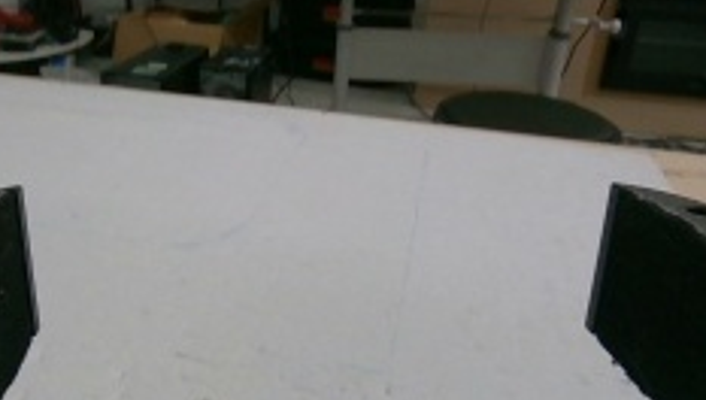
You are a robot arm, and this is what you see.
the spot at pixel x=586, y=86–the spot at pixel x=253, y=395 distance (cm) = 262.2
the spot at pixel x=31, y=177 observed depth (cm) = 31.5
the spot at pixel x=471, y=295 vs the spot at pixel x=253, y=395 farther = spot at pixel x=471, y=295
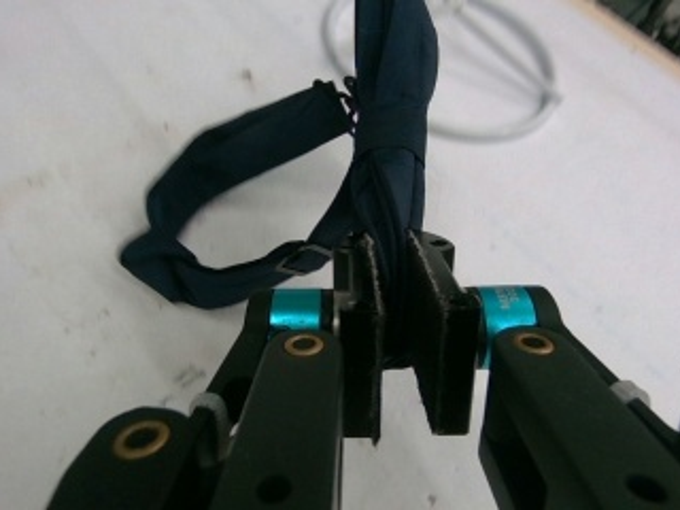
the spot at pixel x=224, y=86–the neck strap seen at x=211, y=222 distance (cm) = 7.9
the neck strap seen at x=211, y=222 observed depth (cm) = 17.8
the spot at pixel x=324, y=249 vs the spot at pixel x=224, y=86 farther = spot at pixel x=224, y=86
